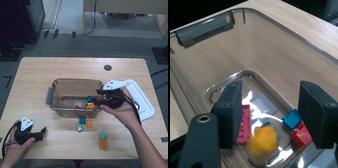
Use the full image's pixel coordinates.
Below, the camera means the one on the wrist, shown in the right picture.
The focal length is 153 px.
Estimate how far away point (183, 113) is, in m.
0.135
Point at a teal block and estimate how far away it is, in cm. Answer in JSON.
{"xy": [291, 118], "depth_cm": 24.6}
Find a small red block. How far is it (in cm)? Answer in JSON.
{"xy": [301, 134], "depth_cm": 21.3}
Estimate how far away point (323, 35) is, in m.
0.412
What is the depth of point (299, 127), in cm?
22.3
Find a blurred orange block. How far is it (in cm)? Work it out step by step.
Pixel: (263, 138)
Opposite edges: (248, 149), (275, 132)
Size in pixels = sqrt((275 - 248)^2 + (149 - 132)^2) = 32 px
True size: about 5.0 cm
Depth = focal length * true size / size in pixels = 153 * 5.0 / 32 = 23.9 cm
